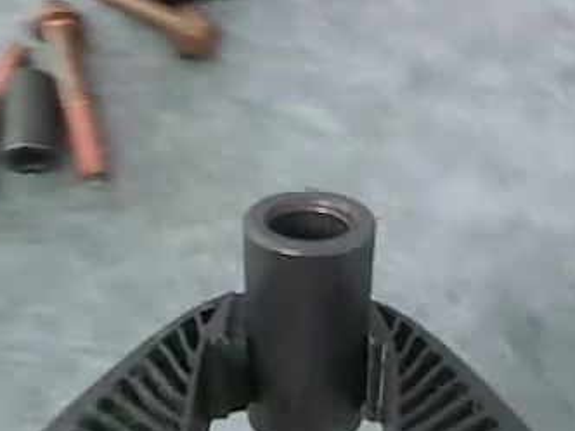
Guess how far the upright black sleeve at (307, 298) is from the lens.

112 millimetres.

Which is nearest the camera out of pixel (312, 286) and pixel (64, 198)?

Pixel (312, 286).

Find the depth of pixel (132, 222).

271 millimetres.

